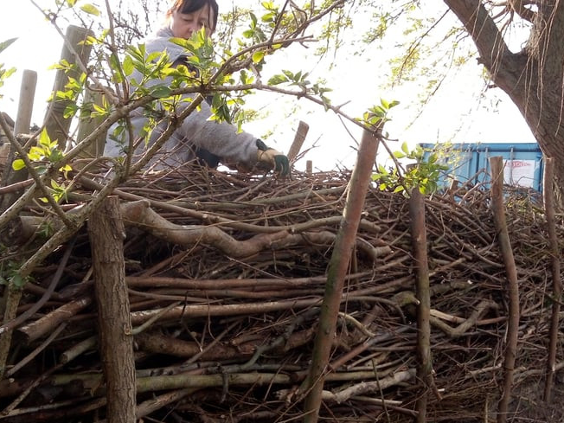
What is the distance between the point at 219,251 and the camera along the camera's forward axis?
2.44 meters

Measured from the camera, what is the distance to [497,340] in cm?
352

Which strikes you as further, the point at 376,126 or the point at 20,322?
the point at 376,126

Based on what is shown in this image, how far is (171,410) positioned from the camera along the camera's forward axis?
223cm

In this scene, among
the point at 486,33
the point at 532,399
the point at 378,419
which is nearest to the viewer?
the point at 378,419

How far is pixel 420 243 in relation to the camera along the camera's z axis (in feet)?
10.1

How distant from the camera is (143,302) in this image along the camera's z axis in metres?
2.16

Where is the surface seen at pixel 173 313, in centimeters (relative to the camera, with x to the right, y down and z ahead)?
(-39, 37, 218)

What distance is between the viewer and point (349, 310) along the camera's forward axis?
2.85m

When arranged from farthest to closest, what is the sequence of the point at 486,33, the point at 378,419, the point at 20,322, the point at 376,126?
1. the point at 486,33
2. the point at 378,419
3. the point at 376,126
4. the point at 20,322

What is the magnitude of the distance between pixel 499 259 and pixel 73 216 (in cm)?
274

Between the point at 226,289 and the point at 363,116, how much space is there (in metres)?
0.84

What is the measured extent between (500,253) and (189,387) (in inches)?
87.8

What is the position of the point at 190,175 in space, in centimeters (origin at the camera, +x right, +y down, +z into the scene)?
(-40, -16, 267)

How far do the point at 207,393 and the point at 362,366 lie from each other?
81 cm

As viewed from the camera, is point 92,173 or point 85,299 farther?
point 92,173

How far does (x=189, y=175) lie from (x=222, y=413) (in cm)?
101

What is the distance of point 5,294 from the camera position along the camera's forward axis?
6.27ft

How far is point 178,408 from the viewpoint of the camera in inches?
88.7

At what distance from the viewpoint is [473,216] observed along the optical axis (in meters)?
3.70

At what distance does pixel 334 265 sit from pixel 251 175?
592mm

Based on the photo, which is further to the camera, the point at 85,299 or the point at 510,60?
the point at 510,60

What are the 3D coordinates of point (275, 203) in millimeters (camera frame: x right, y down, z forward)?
(-29, -34, 2682)
